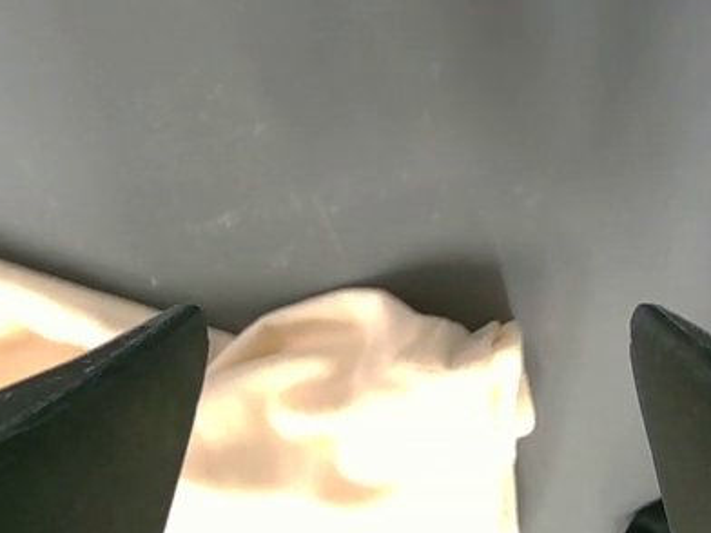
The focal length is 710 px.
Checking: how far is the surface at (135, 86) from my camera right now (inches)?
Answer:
The surface at (135, 86) sits about 7 inches away.
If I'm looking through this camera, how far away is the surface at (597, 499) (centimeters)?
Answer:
23 centimeters from the camera.
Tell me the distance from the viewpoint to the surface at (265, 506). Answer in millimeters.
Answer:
The surface at (265, 506) sits about 265 millimeters away.
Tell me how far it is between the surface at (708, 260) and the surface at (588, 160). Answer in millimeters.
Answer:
Close to 43 millimeters.
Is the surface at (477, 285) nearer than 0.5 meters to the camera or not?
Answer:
yes
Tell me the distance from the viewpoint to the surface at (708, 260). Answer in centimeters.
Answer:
Looks like 18 centimeters.
